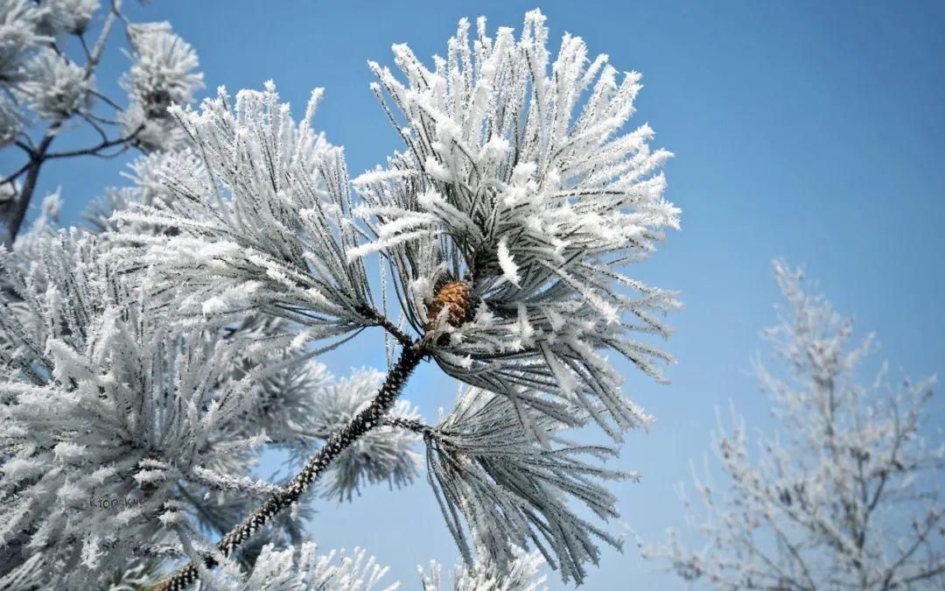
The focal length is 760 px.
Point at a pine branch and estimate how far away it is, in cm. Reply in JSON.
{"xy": [309, 468], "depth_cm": 40.7}
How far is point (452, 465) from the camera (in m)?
0.451
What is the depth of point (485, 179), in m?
0.341
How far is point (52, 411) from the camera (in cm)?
33.4
